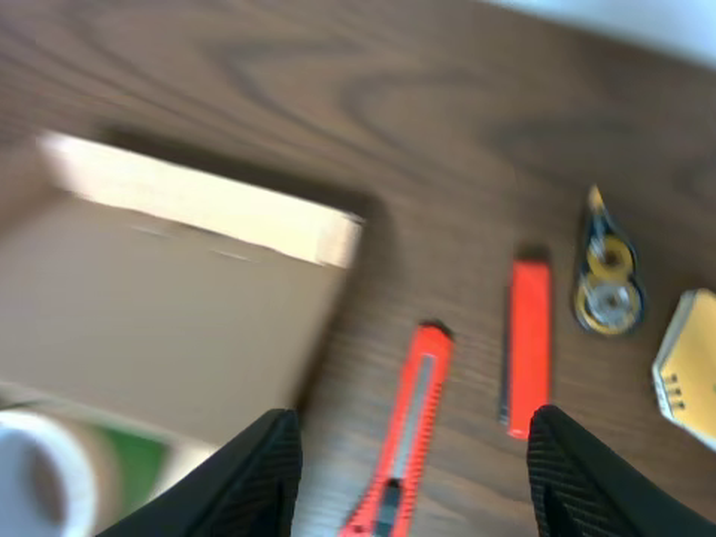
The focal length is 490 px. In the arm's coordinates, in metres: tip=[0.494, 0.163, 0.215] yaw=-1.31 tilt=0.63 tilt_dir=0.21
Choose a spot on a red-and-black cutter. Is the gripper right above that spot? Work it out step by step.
Red-and-black cutter: pixel (390, 509)
Spot straight below the gripper: (401, 388)
Gap right in the image ≈ -0.006 m
Gap up in the image ≈ -0.070 m
Image right, in the arm's axes = (cos(yaw), sin(yaw)) = (cos(-1.31), sin(-1.31)) = (0.258, -0.966)
Image up, in the arm's axes = (-sin(yaw), cos(yaw)) = (0.966, 0.258)
Move = gap right × image right + gap up × image up = -0.006 × (0.258, -0.966) + (-0.070) × (0.966, 0.258) = (-0.069, -0.012) m
New position = tip + move = (0.494, 0.163) + (-0.069, -0.012) = (0.425, 0.151) m
Length of the move = √((-0.069)² + (-0.012)²) = 0.070 m
Lined up (within 0.02 m)? 0.070 ≥ 0.02, so no
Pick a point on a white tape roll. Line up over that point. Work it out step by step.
White tape roll: pixel (27, 464)
Spot straight below the gripper: (401, 388)
Gap right in the image ≈ -0.227 m
Gap up in the image ≈ -0.047 m
Image right, in the arm's axes = (cos(yaw), sin(yaw)) = (cos(-1.31), sin(-1.31)) = (0.258, -0.966)
Image up, in the arm's axes = (-sin(yaw), cos(yaw)) = (0.966, 0.258)
Move = gap right × image right + gap up × image up = -0.227 × (0.258, -0.966) + (-0.047) × (0.966, 0.258) = (-0.104, 0.207) m
New position = tip + move = (0.494, 0.163) + (-0.104, 0.207) = (0.390, 0.370) m
Length of the move = √((-0.104)² + 0.207²) = 0.232 m
Lined up before moving (within 0.02 m)? 0.232 ≥ 0.02, so no
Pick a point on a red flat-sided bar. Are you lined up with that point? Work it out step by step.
Red flat-sided bar: pixel (528, 315)
Spot straight below the gripper: (401, 388)
Gap right in the image ≈ 0.080 m
Gap up in the image ≈ 0.046 m
Image right, in the arm's axes = (cos(yaw), sin(yaw)) = (cos(-1.31), sin(-1.31)) = (0.258, -0.966)
Image up, in the arm's axes = (-sin(yaw), cos(yaw)) = (0.966, 0.258)
Move = gap right × image right + gap up × image up = 0.080 × (0.258, -0.966) + 0.046 × (0.966, 0.258) = (0.065, -0.065) m
New position = tip + move = (0.494, 0.163) + (0.065, -0.065) = (0.559, 0.098) m
Length of the move = √(0.065² + (-0.065)²) = 0.092 m
Lined up (within 0.02 m)? 0.092 ≥ 0.02, so no
